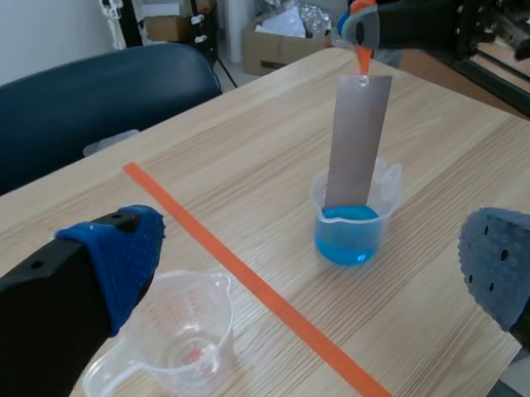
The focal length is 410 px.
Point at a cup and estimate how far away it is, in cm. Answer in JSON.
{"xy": [175, 338], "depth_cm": 39.3}
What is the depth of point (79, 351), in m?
0.09
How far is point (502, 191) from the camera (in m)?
0.55
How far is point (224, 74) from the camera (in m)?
2.25
